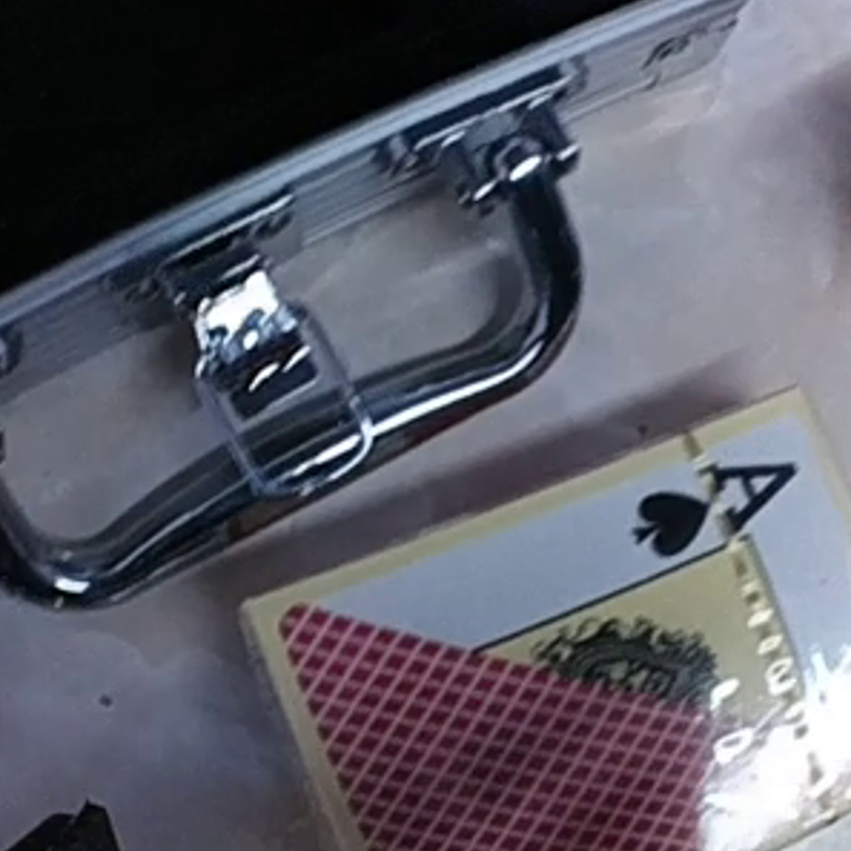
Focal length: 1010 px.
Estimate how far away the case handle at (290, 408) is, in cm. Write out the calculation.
Real span ≈ 3.4 cm
Edge pixels: (224, 284), (332, 486)
Span in pixels = √((332 - 224)² + (486 - 284)²) = 229 px
Depth = focal length · real span / span in pixels = 1010 · 3.4 / 229 = 15.0 cm
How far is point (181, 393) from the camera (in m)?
0.160
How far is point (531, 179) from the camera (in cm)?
15.0
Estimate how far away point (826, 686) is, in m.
0.143
